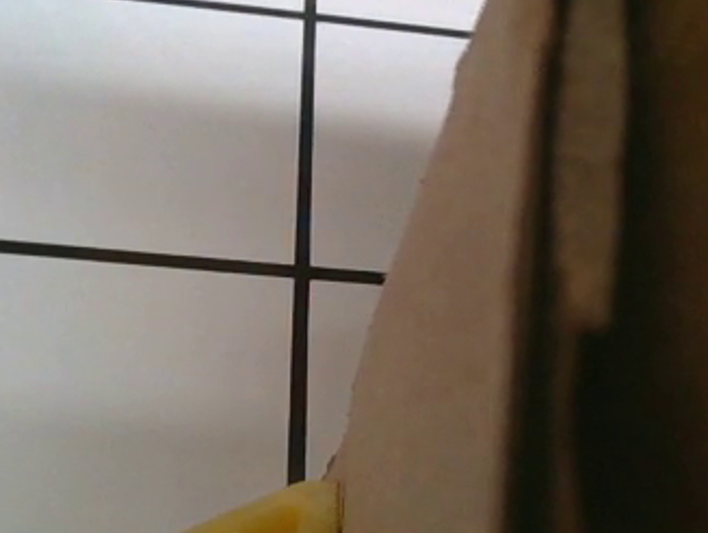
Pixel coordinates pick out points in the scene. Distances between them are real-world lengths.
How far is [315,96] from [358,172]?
3.1cm

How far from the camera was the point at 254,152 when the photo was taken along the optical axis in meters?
0.24

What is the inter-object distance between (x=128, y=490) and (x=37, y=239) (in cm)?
6.9

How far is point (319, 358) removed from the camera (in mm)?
202

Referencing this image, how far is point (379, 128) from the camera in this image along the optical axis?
0.818ft

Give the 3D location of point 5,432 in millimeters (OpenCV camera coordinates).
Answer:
(-73, 35, 181)

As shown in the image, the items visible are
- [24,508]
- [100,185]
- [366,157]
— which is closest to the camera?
[24,508]

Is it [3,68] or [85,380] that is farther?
[3,68]

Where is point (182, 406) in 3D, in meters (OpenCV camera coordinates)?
(-0.038, 0.031, 0.190)

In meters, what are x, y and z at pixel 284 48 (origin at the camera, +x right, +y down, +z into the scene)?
(-0.021, -0.068, 0.262)

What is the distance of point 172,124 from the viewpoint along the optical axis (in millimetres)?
237

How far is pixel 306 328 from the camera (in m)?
0.21

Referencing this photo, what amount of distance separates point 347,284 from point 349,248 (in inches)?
0.45

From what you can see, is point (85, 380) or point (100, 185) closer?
point (85, 380)

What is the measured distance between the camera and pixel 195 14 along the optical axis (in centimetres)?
26.5

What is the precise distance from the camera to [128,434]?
18.5 cm

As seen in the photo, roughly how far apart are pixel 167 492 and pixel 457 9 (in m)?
0.19

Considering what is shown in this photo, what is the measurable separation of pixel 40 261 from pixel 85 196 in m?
0.02

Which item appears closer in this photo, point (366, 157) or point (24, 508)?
point (24, 508)

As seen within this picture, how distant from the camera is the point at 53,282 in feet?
0.66

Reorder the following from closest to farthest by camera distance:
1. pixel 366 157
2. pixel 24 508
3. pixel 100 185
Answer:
pixel 24 508 < pixel 100 185 < pixel 366 157

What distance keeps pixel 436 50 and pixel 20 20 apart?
12.9 cm

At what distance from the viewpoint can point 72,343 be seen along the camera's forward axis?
7.66 inches
